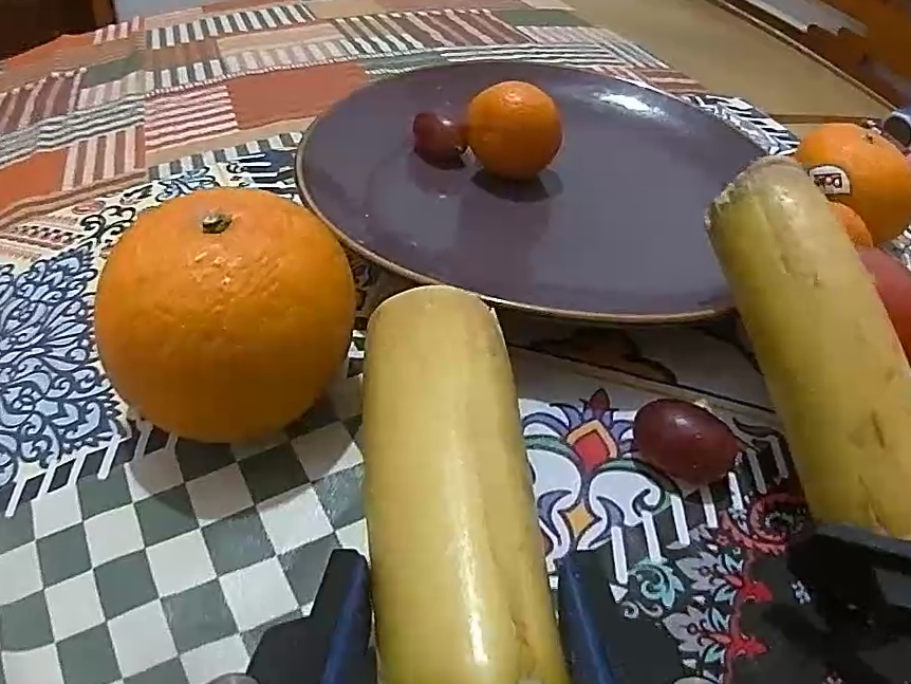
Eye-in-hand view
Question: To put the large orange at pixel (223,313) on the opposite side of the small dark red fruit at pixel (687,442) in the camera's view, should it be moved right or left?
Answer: Right

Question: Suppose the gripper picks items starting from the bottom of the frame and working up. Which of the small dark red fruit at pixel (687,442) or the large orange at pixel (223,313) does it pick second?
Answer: The large orange

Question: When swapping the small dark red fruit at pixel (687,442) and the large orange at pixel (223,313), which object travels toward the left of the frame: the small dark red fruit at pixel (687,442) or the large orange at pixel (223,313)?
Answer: The small dark red fruit

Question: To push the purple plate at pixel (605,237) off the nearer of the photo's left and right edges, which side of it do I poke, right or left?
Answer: Left

